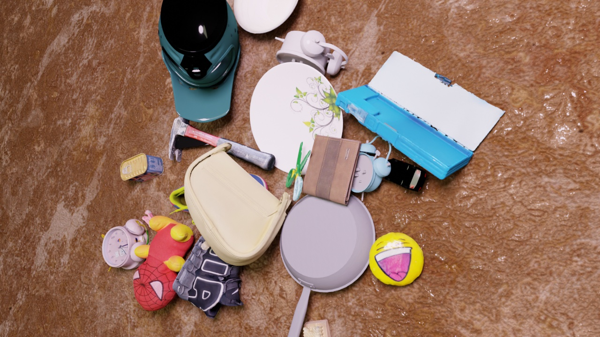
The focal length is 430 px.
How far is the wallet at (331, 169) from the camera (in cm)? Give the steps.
Opposite edges: (337, 138), (324, 199)
Real size across the view ≈ 11.9 cm
Apparent size = √((337 − 324)² + (199 − 138)²) = 62 px
Distance from the camera = focal length × real size / apparent size = 430 × 11.9 / 62 = 82.5 cm
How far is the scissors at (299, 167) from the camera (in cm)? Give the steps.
Opposite edges: (307, 151), (296, 201)
Real size across the view ≈ 10.0 cm
Apparent size = √((307 − 296)² + (201 − 151)²) = 51 px
Distance from the camera = focal length × real size / apparent size = 430 × 10.0 / 51 = 84.3 cm
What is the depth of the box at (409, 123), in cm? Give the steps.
Opposite edges: (349, 89), (461, 168)
Real size across the view ≈ 24.5 cm
Apparent size = √((461 − 349)² + (168 − 89)²) = 137 px
Distance from the camera = focal length × real size / apparent size = 430 × 24.5 / 137 = 76.9 cm
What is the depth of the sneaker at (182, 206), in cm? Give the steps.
Opposite edges: (170, 201), (266, 183)
Real size across the view ≈ 21.7 cm
Apparent size = √((266 − 170)² + (201 − 183)²) = 98 px
Distance from the camera = focal length × real size / apparent size = 430 × 21.7 / 98 = 95.2 cm
